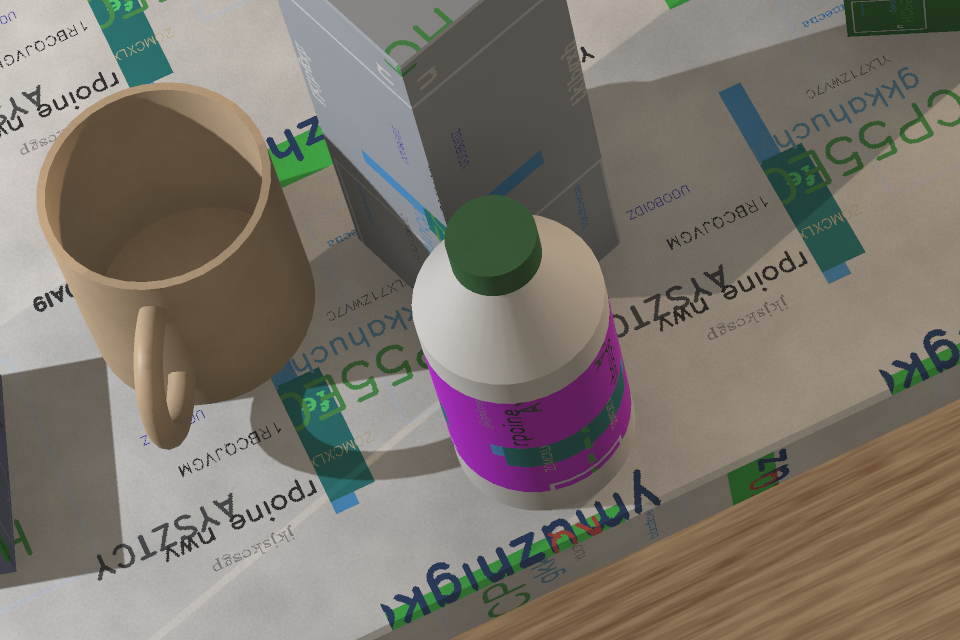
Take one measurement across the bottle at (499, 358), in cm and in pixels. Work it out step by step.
Real size: about 6.3 cm
Endpoints: (432, 379), (614, 323)
Size in pixels = sqrt((614 - 432)^2 + (379 - 323)^2) = 190 px
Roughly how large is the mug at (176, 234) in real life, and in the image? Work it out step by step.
Real size: about 11.8 cm
Endpoints: (110, 95), (250, 390)
Size in pixels = sqrt((250 - 110)^2 + (390 - 95)^2) = 327 px
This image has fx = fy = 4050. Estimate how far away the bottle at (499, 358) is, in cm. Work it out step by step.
Depth = focal length * real size / size in pixels = 4050 * 6.3 / 190 = 134.3 cm
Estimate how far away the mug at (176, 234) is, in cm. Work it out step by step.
Depth = focal length * real size / size in pixels = 4050 * 11.8 / 327 = 146.1 cm
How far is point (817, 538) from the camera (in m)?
2.370
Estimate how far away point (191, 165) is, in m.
1.446
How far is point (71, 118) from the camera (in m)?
1.504
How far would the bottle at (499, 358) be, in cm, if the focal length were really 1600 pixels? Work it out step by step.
Depth = focal length * real size / size in pixels = 1600 * 6.3 / 190 = 53.1 cm
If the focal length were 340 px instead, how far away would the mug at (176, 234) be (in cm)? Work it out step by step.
Depth = focal length * real size / size in pixels = 340 * 11.8 / 327 = 12.3 cm
